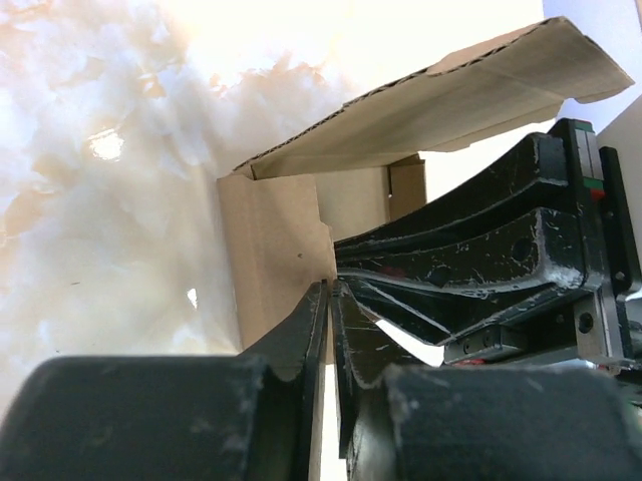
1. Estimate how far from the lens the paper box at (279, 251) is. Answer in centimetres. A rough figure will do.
about 15 centimetres
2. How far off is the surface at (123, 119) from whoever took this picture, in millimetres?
about 139 millimetres
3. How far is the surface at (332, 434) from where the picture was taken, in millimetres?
about 230 millimetres
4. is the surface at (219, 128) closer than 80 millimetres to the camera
no
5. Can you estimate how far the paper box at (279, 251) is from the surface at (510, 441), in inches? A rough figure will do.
about 5 inches
